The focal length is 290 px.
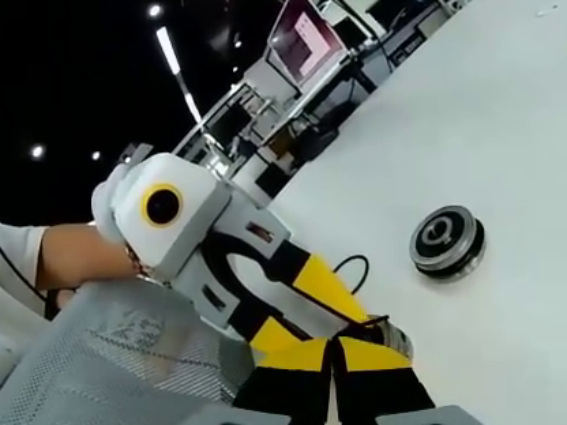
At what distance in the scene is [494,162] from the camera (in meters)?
0.160

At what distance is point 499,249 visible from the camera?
118 mm

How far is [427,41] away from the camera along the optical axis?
62.1 cm

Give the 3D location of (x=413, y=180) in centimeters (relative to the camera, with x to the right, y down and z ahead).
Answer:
(11.4, -2.8, 23.3)

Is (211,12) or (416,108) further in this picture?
(211,12)

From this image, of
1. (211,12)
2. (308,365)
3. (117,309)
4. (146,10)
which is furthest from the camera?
(146,10)

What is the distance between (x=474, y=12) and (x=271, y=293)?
79.7 cm

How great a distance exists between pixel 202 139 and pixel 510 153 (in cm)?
502.3

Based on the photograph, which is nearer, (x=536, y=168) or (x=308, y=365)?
(x=308, y=365)

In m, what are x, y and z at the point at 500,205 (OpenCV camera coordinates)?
(0.127, -0.002, 0.135)

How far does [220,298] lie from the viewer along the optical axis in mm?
175

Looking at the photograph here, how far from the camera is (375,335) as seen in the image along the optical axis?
0.128 m

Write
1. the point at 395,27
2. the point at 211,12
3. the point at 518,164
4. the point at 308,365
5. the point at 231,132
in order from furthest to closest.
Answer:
the point at 231,132 → the point at 395,27 → the point at 211,12 → the point at 518,164 → the point at 308,365

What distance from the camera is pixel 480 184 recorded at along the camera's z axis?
15.9 centimetres

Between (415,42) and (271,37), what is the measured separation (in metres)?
1.422

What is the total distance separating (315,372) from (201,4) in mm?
962

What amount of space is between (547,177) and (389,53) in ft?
6.390

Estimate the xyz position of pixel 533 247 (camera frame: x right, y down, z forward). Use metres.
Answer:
(0.119, 0.020, 0.100)

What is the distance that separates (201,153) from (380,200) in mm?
4946

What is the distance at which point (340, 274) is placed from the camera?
0.741ft

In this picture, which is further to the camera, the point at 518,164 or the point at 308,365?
the point at 518,164

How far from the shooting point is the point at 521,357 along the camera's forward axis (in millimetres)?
75

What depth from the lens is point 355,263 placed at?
221mm
